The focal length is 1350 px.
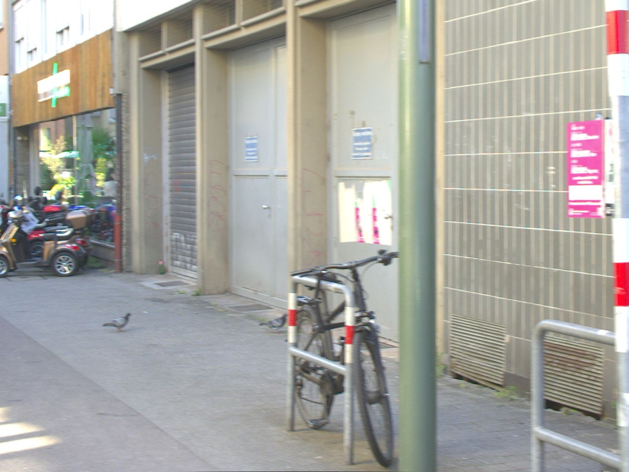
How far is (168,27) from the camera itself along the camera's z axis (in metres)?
19.1

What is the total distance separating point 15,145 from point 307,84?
82.5 ft

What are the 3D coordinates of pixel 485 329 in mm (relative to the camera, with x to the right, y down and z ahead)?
(1243, 675, 9832)

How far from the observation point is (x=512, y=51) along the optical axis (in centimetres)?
933

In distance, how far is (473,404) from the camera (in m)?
9.37

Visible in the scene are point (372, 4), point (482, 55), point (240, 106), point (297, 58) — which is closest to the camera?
point (482, 55)

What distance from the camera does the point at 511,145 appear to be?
9.37 m

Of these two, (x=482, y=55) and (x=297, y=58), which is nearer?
(x=482, y=55)

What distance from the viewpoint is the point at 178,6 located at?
18033 mm

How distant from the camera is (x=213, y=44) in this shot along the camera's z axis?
16.9 m

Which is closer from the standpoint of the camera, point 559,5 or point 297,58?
point 559,5

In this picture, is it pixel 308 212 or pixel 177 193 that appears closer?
pixel 308 212

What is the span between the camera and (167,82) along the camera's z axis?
66.6 ft

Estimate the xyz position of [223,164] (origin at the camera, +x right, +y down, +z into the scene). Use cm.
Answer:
(-115, -90, 1698)

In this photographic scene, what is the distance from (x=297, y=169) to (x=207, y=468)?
26.5 feet

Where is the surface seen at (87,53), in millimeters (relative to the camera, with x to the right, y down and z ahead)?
(-4030, -3214, 23852)

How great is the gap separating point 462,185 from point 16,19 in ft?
90.5

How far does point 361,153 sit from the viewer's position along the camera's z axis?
1316cm

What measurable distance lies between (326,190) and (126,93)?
776cm

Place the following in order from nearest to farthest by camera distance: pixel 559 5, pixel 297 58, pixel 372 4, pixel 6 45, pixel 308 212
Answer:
pixel 559 5, pixel 372 4, pixel 308 212, pixel 297 58, pixel 6 45

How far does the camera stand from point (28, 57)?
31566mm

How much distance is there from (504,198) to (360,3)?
134 inches

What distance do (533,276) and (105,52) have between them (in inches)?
572
